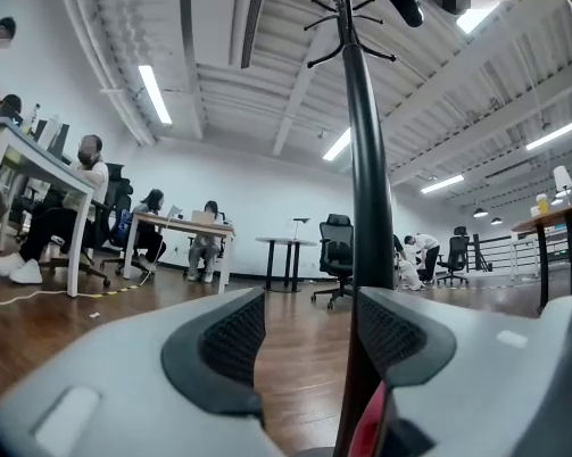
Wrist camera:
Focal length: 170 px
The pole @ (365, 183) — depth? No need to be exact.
0.19 meters.
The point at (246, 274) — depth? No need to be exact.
3.26 meters.
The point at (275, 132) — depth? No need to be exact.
3.24 meters.
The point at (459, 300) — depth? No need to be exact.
1.38 meters.
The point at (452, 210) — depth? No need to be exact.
4.64 meters.
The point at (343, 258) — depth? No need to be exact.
2.17 meters.
